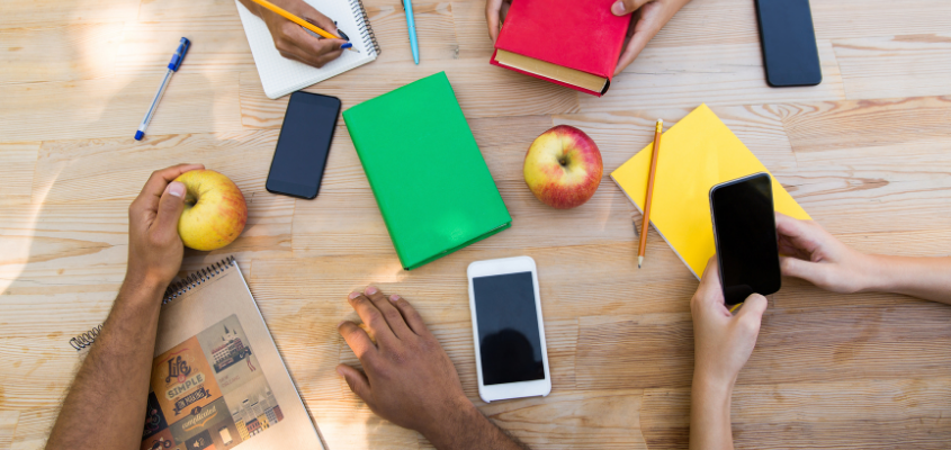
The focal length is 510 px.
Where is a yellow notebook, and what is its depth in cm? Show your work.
Location: (692, 183)
Opposite edges: (643, 231), (733, 134)
Apparent span = √((733 − 643)² + (231 − 134)²) = 132 px
True span ≈ 14.7 cm
Distance = focal length × true span / apparent span = 510 × 14.7 / 132 = 56.8 cm
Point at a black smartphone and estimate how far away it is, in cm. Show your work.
Location: (746, 236)
Opposite edges: (742, 178), (748, 295)
Apparent span = √((748 − 742)² + (295 − 178)²) = 117 px
True span ≈ 11.7 cm
Distance = focal length × true span / apparent span = 510 × 11.7 / 117 = 51.0 cm
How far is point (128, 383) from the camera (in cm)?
52.7
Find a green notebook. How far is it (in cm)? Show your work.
Location: (427, 171)
Opposite edges: (391, 92), (460, 248)
Apparent span = √((460 − 391)² + (248 − 92)²) = 171 px
True span ≈ 18.8 cm
Distance = focal length × true span / apparent span = 510 × 18.8 / 171 = 56.1 cm
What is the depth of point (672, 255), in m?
0.56
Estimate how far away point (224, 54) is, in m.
0.61
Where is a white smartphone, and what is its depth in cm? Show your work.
Location: (508, 330)
Opposite edges: (501, 259), (516, 397)
Apparent span = √((516 − 501)² + (397 − 259)²) = 139 px
True span ≈ 15.0 cm
Distance = focal length × true span / apparent span = 510 × 15.0 / 139 = 55.0 cm
